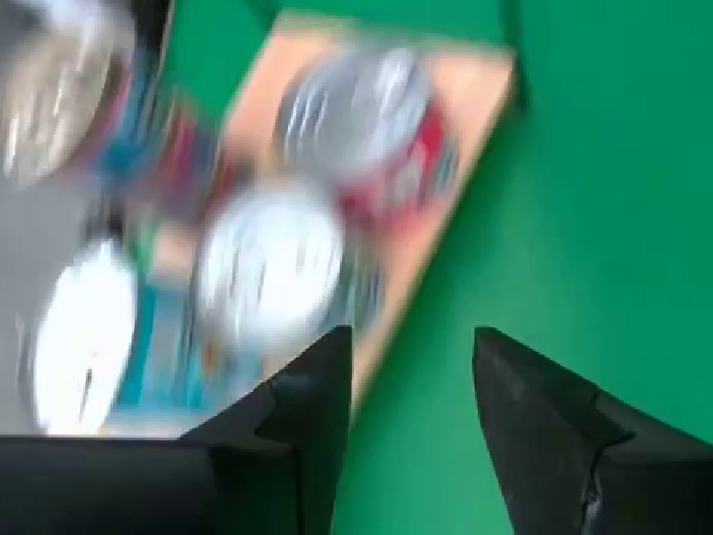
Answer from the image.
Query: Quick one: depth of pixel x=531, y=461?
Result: 76 millimeters
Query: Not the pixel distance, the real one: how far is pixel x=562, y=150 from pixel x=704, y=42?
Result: 102 millimeters
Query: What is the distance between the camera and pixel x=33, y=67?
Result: 255 millimeters
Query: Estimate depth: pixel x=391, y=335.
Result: 266 millimeters
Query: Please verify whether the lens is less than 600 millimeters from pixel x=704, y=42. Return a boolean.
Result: true
